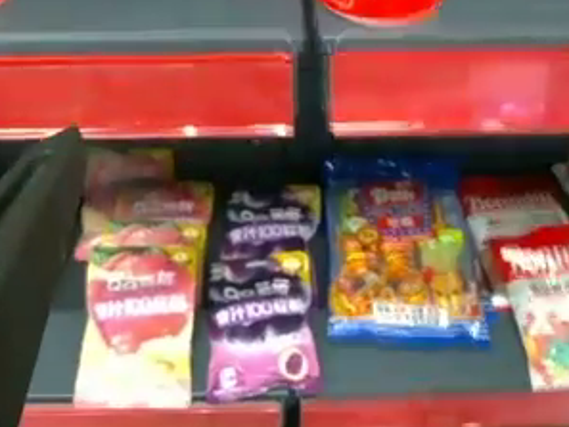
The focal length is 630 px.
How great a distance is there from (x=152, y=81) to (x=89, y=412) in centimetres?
42.3

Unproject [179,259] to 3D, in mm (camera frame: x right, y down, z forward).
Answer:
(-109, 47, 660)

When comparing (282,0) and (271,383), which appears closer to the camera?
(282,0)

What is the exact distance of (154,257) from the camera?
26.14 inches

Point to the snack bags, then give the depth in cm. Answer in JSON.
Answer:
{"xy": [246, 295], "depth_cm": 65.7}

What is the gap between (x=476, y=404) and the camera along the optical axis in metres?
0.620

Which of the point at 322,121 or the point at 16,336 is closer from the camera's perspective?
the point at 16,336

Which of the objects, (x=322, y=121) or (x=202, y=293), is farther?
(x=202, y=293)

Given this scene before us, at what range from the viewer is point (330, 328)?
627mm

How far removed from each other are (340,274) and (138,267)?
0.208m

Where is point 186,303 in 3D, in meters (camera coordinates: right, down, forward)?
(-0.097, 0.090, 0.636)

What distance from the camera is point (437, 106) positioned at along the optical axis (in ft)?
0.985

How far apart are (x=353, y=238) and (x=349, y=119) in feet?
1.261

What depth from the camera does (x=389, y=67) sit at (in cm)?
29.0

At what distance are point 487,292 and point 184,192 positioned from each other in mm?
354

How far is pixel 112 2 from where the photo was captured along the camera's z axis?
310 millimetres

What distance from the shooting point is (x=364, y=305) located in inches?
24.93

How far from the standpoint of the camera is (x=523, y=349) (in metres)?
0.636
